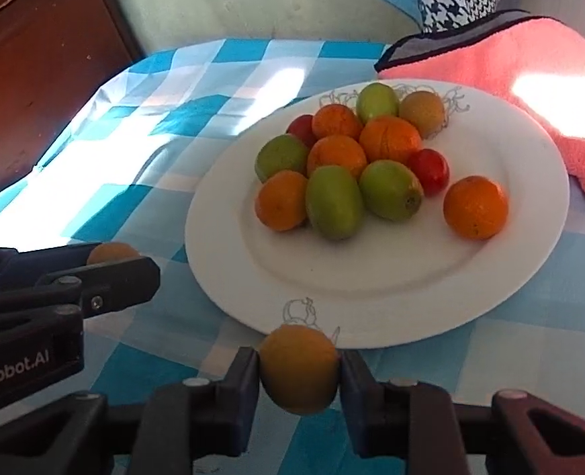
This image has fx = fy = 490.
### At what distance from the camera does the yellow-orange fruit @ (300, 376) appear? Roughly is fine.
The camera is 134 millimetres from the yellow-orange fruit @ (300, 376).

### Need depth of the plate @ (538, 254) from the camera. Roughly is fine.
Close to 197 millimetres.

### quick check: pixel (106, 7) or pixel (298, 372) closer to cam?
Pixel (298, 372) is the nearer one.

